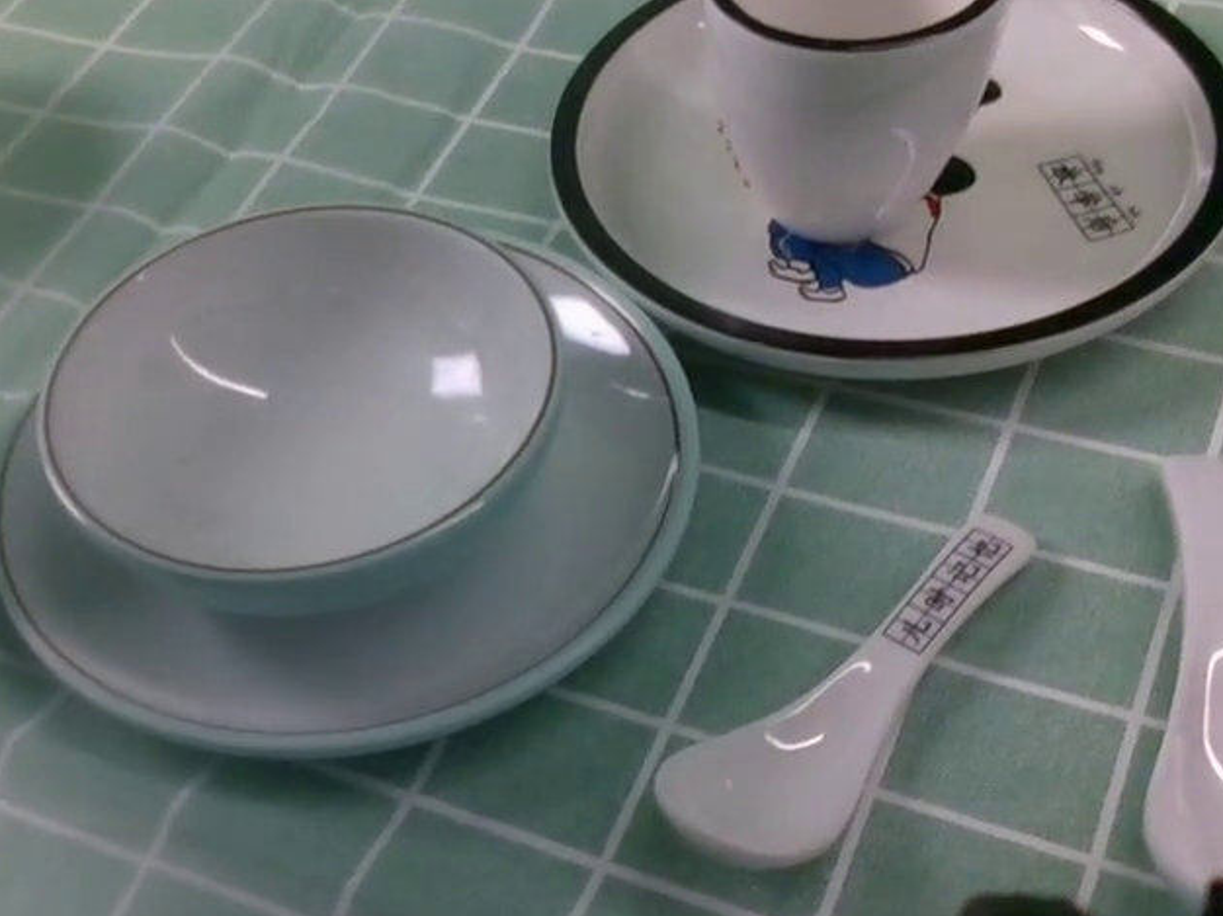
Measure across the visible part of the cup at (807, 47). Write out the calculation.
Actual size ≈ 7.3 cm
Edge pixels: (704, 24), (984, 87)
Apparent size = √((984 - 704)² + (87 - 24)²) = 287 px
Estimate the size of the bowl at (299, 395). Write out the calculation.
Actual size ≈ 12.8 cm
Edge pixels: (40, 411), (555, 411)
Apparent size = 555 - 40 = 515 px
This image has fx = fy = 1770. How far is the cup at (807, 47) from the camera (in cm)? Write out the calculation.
Distance = focal length × actual size / apparent size = 1770 × 7.3 / 287 = 45.0 cm
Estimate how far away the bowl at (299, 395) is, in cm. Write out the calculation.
Distance = focal length × actual size / apparent size = 1770 × 12.8 / 515 = 44.0 cm
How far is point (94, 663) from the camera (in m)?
0.42
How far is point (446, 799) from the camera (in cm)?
40.5
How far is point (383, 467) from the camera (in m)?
0.42
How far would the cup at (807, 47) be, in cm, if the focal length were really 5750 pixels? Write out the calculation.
Distance = focal length × actual size / apparent size = 5750 × 7.3 / 287 = 146.3 cm
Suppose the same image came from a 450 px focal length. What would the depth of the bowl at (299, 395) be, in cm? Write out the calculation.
Distance = focal length × actual size / apparent size = 450 × 12.8 / 515 = 11.2 cm
